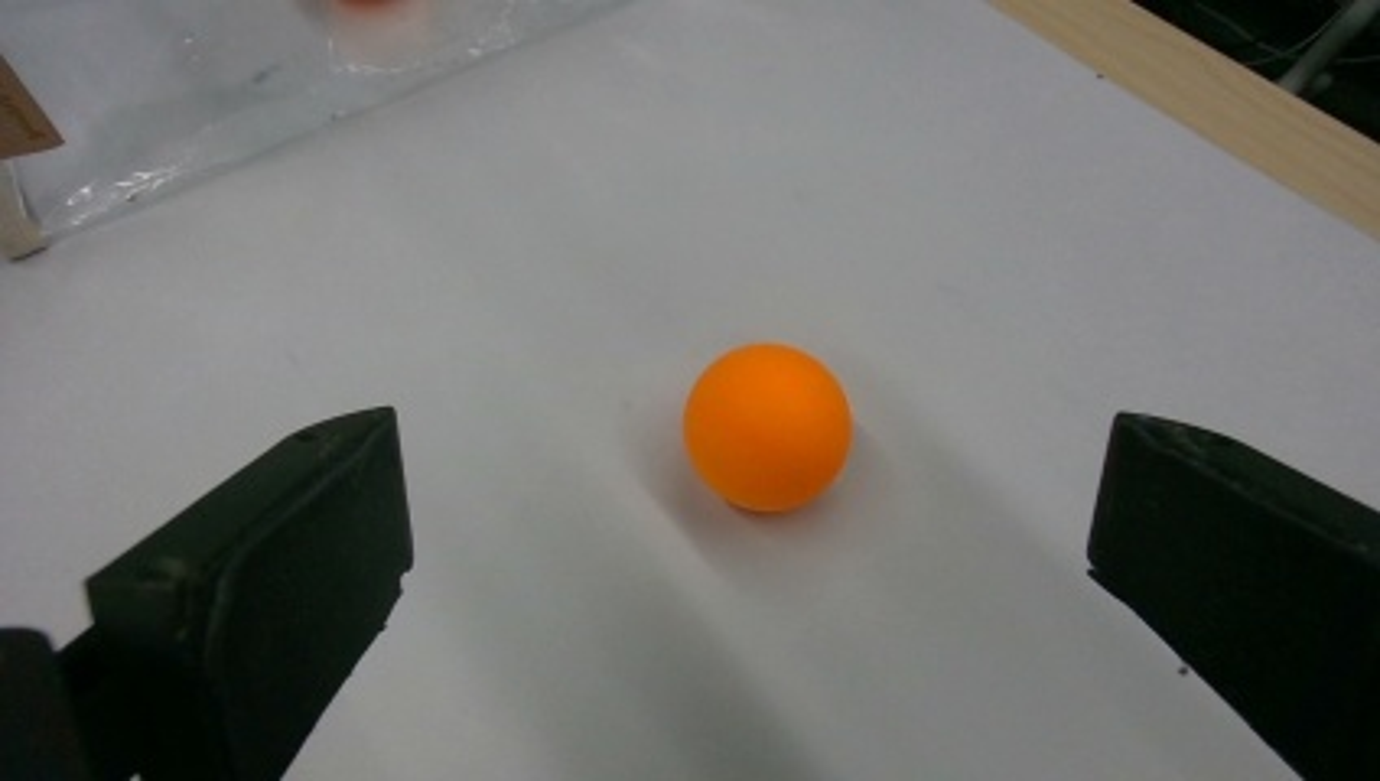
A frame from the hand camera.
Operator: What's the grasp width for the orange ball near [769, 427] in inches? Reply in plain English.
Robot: The breadth of the orange ball near [769, 427] is about 1.5 inches.
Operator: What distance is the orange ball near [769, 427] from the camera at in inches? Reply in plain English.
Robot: The estimated depth of the orange ball near [769, 427] from the camera is 6.1 inches.
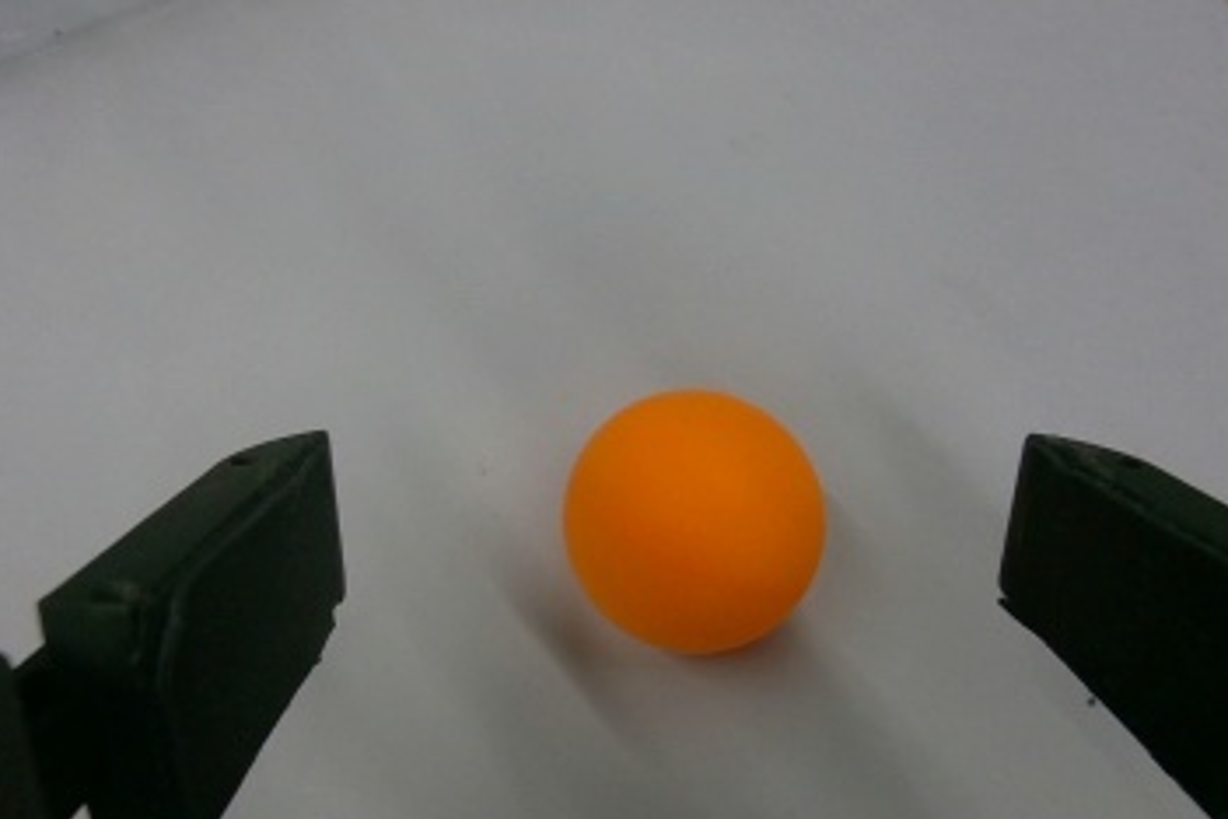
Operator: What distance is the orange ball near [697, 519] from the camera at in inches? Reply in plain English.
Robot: The estimated depth of the orange ball near [697, 519] from the camera is 4.0 inches.
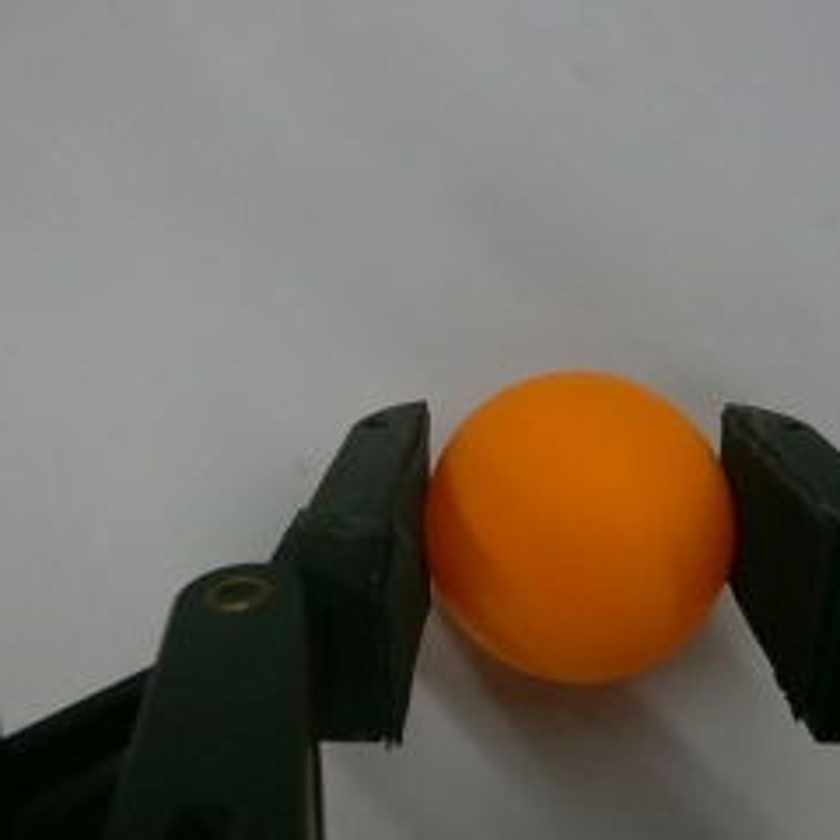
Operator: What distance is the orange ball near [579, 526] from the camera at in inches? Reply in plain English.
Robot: The estimated depth of the orange ball near [579, 526] from the camera is 2.9 inches.
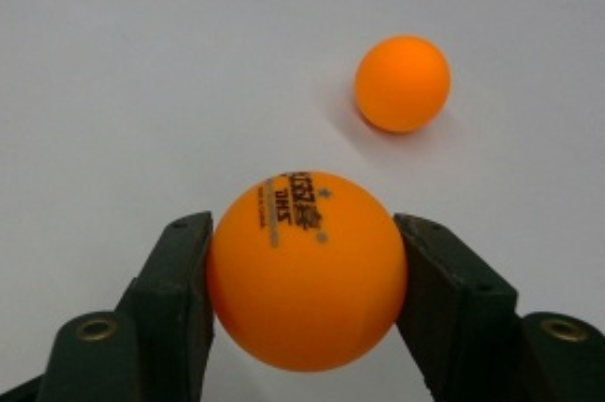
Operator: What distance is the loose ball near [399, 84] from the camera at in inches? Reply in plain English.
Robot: The estimated depth of the loose ball near [399, 84] from the camera is 7.4 inches.
